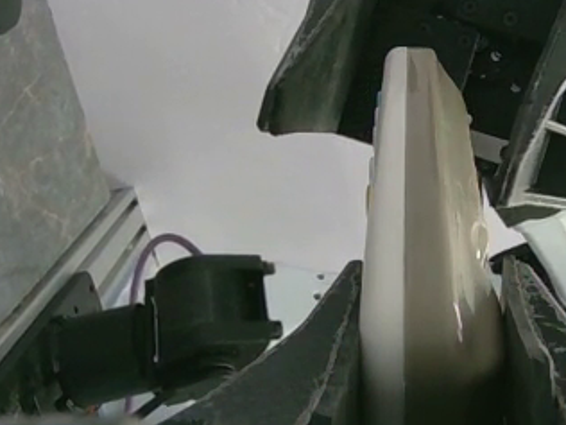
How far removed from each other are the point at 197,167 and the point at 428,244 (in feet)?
2.408

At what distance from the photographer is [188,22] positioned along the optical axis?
0.797 meters

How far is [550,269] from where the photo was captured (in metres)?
0.508

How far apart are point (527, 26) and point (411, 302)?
0.595ft

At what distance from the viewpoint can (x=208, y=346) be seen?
1.688 feet

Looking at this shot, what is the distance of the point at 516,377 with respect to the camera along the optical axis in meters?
0.087

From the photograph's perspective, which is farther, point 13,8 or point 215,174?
point 215,174

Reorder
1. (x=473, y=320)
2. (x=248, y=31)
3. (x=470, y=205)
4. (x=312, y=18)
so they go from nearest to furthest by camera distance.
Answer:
(x=473, y=320)
(x=470, y=205)
(x=312, y=18)
(x=248, y=31)

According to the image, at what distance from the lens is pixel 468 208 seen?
0.448ft

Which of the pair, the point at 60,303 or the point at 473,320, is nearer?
the point at 473,320

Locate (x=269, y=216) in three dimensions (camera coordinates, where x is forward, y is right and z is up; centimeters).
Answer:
(85.6, -1.0, -0.3)

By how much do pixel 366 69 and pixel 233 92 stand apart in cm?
55.4

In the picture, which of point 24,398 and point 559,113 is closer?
point 559,113

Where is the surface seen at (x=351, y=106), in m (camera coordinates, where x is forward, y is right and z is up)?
(0.272, 0.025, 0.037)

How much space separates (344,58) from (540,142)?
68 millimetres

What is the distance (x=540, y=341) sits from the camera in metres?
0.097

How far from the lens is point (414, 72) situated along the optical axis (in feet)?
0.600

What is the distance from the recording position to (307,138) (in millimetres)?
827

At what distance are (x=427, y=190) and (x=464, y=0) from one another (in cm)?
15.7

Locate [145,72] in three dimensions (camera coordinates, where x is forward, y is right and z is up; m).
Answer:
(0.811, -0.131, 0.141)

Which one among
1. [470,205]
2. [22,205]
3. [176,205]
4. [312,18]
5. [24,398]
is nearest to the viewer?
[470,205]

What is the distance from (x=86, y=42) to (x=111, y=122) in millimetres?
82

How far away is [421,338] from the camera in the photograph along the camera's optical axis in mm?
102
